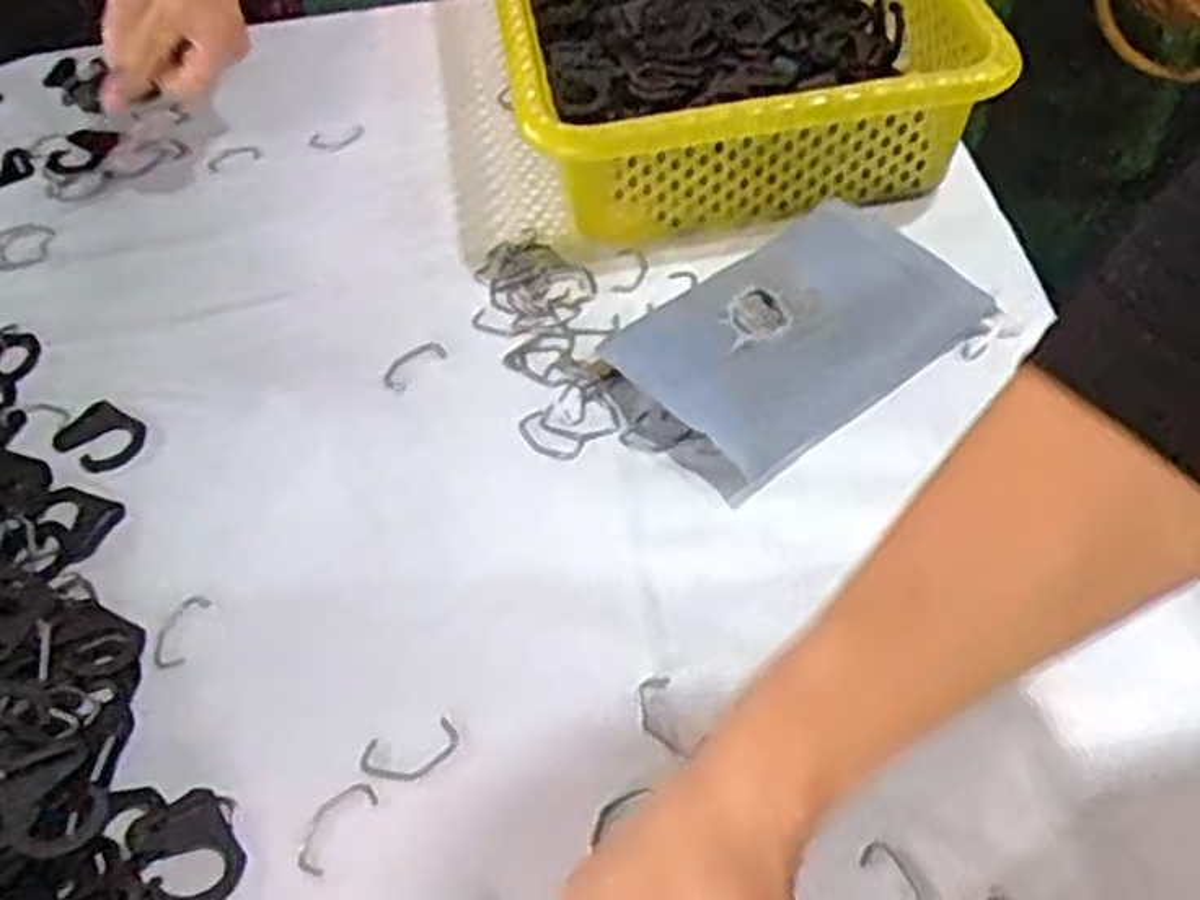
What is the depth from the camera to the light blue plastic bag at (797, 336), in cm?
55.2
